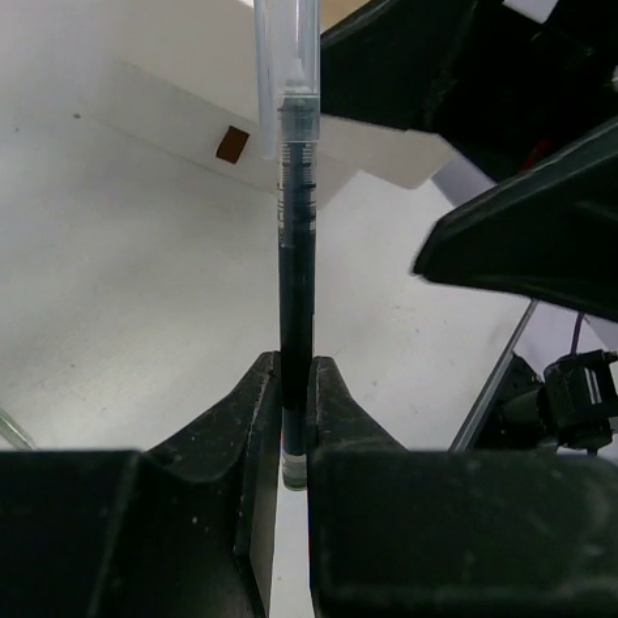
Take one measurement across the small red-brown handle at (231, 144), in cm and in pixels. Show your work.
Physical size ≈ 3.5 cm
Edge pixels: (224, 160), (240, 129)
Size in the image = sqrt((240 - 224)^2 + (160 - 129)^2) = 35 px
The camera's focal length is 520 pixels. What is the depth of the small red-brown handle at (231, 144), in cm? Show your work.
Depth = focal length * physical size / size in the image = 520 * 3.5 / 35 = 52.0 cm
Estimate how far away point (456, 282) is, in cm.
10.9
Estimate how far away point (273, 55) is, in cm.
11.3
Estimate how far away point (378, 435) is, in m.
0.088
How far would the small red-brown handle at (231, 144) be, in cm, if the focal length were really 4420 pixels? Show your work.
Depth = focal length * physical size / size in the image = 4420 * 3.5 / 35 = 442.0 cm
